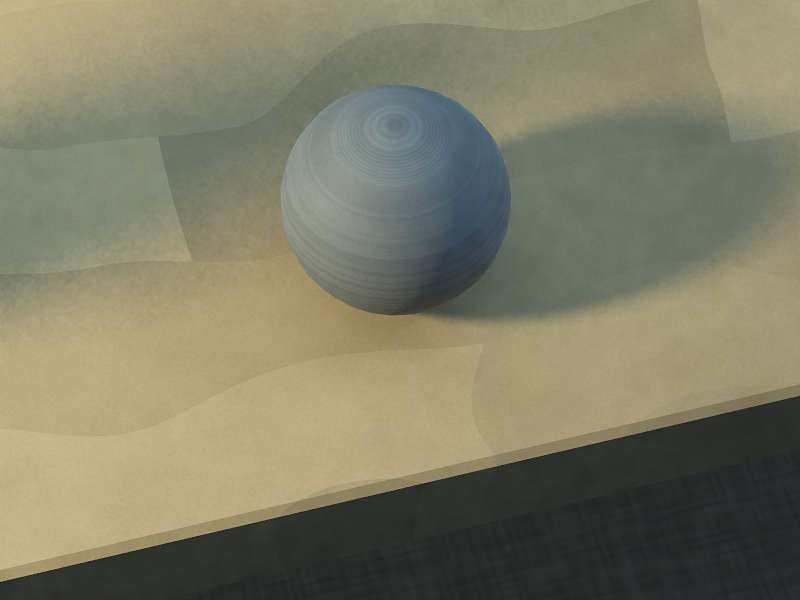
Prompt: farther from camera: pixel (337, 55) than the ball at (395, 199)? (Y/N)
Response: Y

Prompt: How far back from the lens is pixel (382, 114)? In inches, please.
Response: 21.9 inches.

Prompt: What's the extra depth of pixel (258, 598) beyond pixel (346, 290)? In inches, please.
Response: The gap is 31.6 inches.

